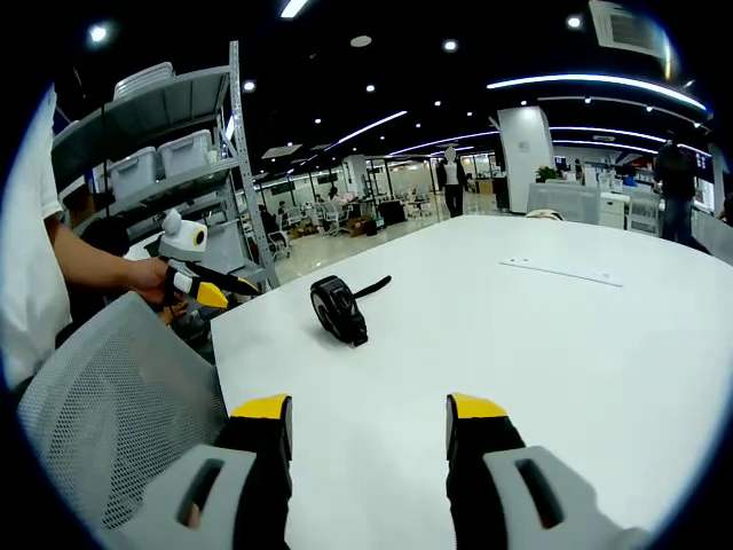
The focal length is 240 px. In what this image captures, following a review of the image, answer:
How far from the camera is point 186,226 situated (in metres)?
0.29

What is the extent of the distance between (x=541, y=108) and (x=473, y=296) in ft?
19.22

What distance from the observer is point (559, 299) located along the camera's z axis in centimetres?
30.8

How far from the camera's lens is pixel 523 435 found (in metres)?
0.15

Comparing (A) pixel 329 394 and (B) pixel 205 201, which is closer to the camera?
(A) pixel 329 394

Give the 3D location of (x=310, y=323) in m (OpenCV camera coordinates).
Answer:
(-0.105, 0.072, 0.416)

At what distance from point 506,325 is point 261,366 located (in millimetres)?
356

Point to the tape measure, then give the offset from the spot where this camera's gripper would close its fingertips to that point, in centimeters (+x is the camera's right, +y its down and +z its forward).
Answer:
(339,307), offset (-4.6, -2.9, 20.0)

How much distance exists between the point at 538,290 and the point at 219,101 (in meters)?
1.76

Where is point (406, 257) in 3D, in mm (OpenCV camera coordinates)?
(98, -71, 658)

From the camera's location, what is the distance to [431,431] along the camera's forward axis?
0.18m

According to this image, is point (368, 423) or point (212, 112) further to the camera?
point (212, 112)

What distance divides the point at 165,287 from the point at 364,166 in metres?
5.94

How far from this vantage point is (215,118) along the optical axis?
3.525 feet

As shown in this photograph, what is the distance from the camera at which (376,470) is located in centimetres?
15.5

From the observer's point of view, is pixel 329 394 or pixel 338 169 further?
pixel 338 169

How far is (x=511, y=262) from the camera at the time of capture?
1.574 ft

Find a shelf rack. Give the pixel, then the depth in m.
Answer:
[176, 180], 0.691 m

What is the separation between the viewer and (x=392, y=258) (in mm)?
675
